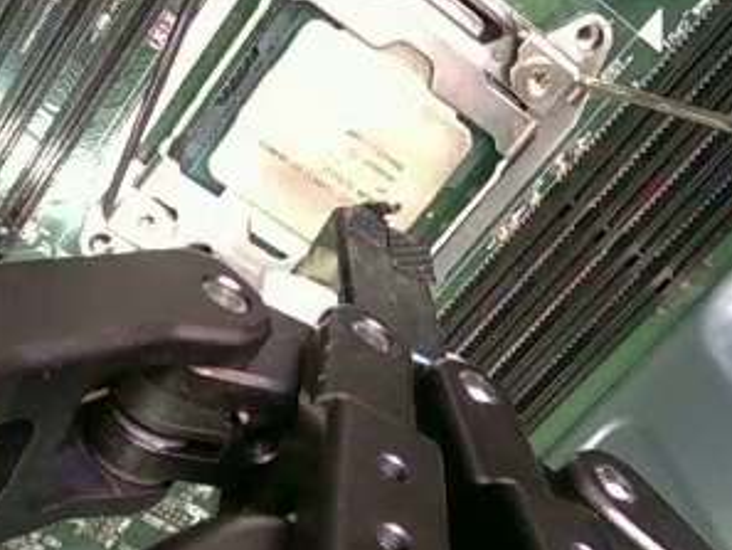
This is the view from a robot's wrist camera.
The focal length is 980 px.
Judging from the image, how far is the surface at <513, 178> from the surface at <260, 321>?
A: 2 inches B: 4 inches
B
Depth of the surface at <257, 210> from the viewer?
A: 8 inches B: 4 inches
A
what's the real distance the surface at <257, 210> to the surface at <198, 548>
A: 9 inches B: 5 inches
B
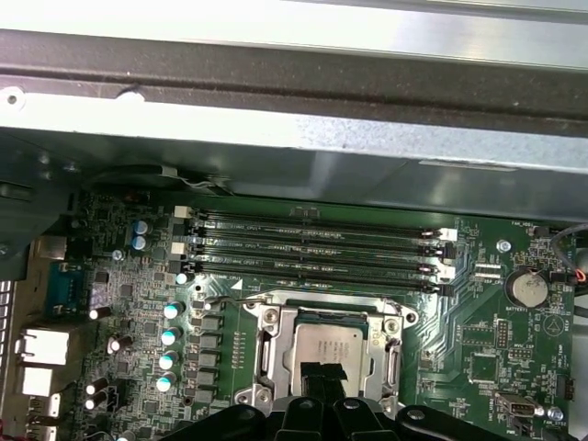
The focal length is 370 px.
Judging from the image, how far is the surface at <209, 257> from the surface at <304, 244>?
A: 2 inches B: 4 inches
A
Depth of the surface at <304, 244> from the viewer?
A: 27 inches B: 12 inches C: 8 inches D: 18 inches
C
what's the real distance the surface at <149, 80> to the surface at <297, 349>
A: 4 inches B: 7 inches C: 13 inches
B
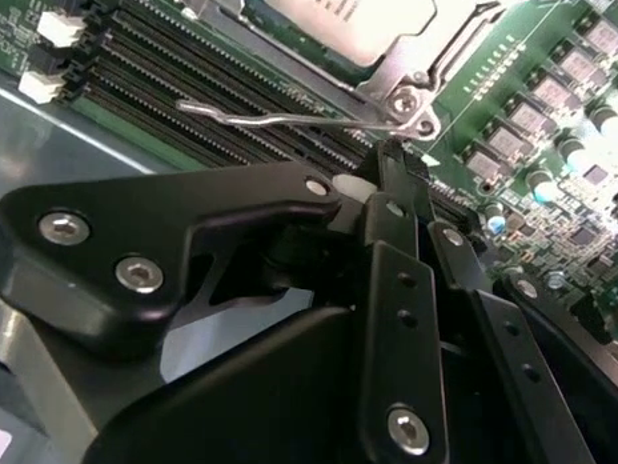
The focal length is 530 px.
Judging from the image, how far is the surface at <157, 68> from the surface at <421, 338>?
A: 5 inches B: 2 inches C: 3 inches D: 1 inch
A
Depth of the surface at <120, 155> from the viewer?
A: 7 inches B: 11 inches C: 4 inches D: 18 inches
A
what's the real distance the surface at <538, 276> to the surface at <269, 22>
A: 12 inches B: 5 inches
B
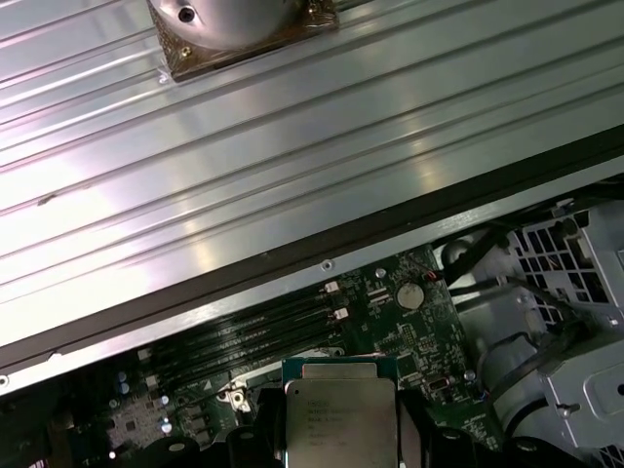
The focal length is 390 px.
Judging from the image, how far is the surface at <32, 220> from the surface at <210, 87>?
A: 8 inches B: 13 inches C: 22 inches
A
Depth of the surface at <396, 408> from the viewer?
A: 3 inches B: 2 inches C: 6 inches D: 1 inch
C
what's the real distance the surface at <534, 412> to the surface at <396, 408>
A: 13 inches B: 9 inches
B
